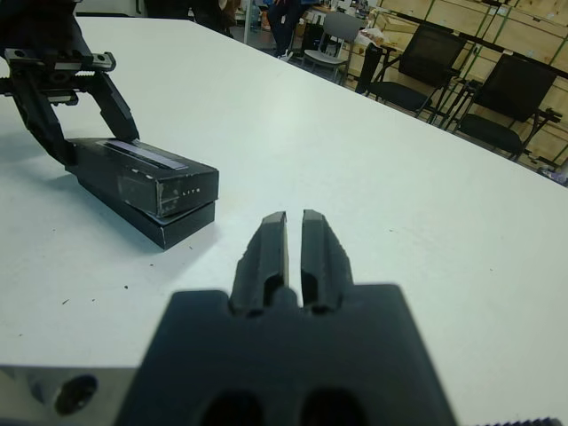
How much distance separates the camera from the box at [173, 229]? -> 192 mm
Give me the direct distance from the spot at pixel [351, 20] to the box at [173, 229]. -> 2994 mm
How far does the camera sit from the spot at pixel [17, 274]? -> 157 mm
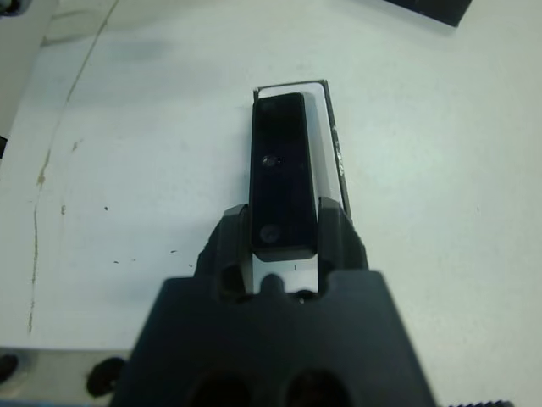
How much distance separates the camera from the spot at pixel [435, 259]? -> 151 mm
Give me the direct distance from the spot at pixel [487, 30] to the spot at pixel [438, 282]. -> 213 mm
How far does the camera sit from the spot at pixel [470, 351]? -> 137 mm
